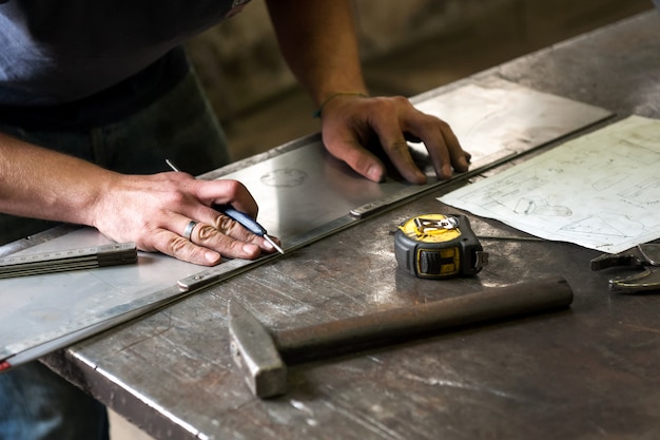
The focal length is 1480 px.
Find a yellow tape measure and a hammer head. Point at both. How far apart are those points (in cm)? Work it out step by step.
Yellow tape measure: pixel (439, 247), depth ≈ 128.2 cm
Hammer head: pixel (255, 354), depth ≈ 115.4 cm
Offset in the image plane ≈ 17.3 cm
Depth offset = 128.2 - 115.4 = 12.8 cm
Straight-line distance = sqrt(offset in the image plane^2 + depth offset^2) = sqrt(17.3^2 + 12.8^2) = 21.5 cm
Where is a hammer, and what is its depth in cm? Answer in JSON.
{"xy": [377, 328], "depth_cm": 119.2}
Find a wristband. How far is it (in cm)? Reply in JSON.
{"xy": [334, 96], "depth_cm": 163.6}
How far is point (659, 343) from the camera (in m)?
1.190
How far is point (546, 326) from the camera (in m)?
1.221
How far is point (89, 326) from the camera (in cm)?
124.5
